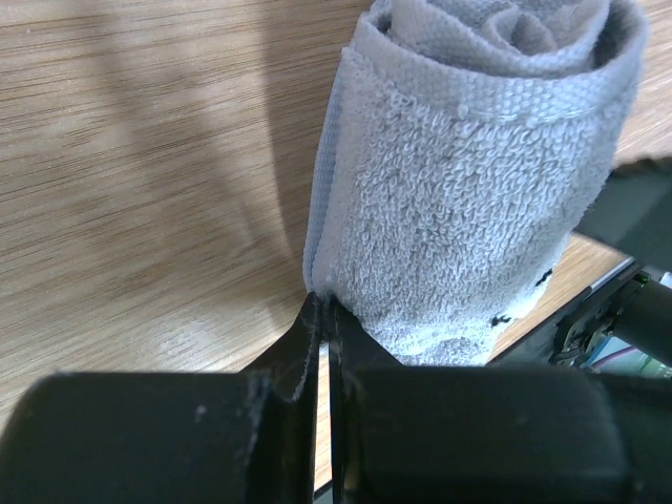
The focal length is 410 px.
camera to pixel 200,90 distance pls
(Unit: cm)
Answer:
9.7 centimetres
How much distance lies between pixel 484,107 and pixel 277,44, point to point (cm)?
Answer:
5.4 centimetres
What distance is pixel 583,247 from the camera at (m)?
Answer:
0.296 metres
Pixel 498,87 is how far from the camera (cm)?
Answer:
7.9 centimetres
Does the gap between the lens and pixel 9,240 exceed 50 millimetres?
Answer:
yes
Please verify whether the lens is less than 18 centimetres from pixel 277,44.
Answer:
yes
